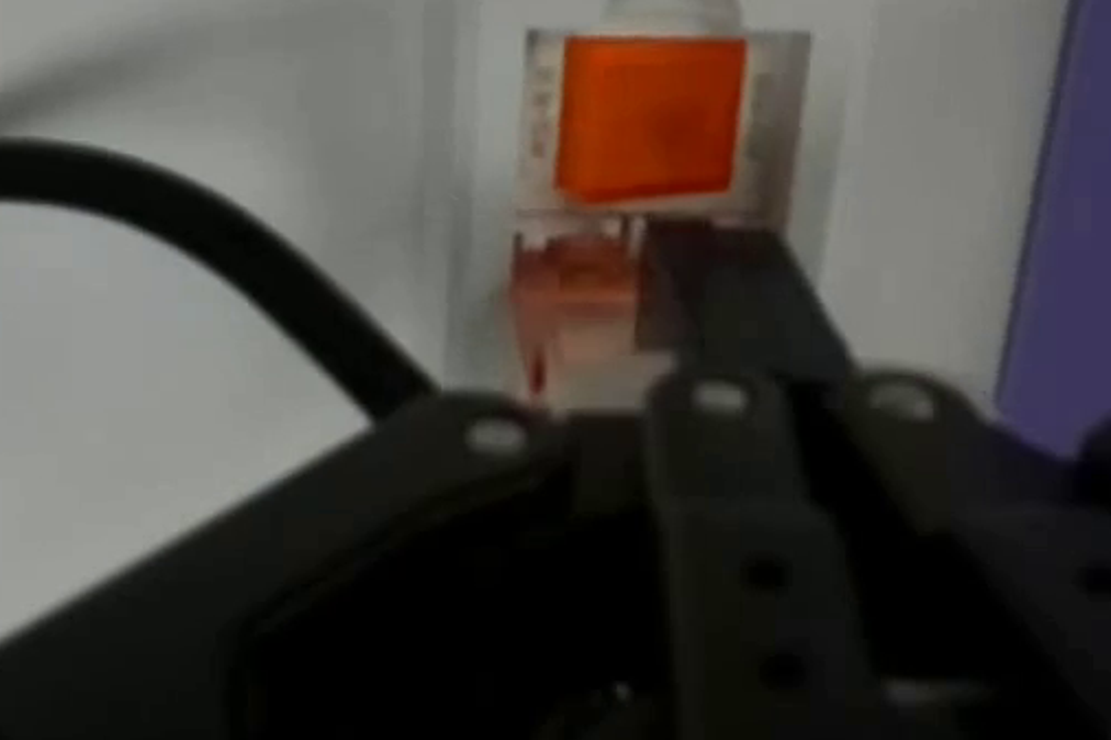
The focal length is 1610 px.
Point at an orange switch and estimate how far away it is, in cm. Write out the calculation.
Location: (653, 93)
Opposite edges: (560, 118), (737, 124)
Size in pixels = √((737 − 560)² + (124 − 118)²) = 177 px
True size ≈ 2.1 cm
Distance = focal length × true size / size in pixels = 1610 × 2.1 / 177 = 19.1 cm
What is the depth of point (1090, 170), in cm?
24.2
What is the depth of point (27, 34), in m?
0.222
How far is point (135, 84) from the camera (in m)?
0.226
